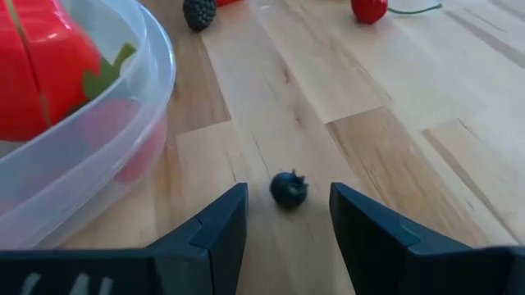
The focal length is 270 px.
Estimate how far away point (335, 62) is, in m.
0.16
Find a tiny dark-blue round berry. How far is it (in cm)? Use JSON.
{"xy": [289, 188], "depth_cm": 10.8}
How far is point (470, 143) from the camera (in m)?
0.13
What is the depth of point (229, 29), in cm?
18.5
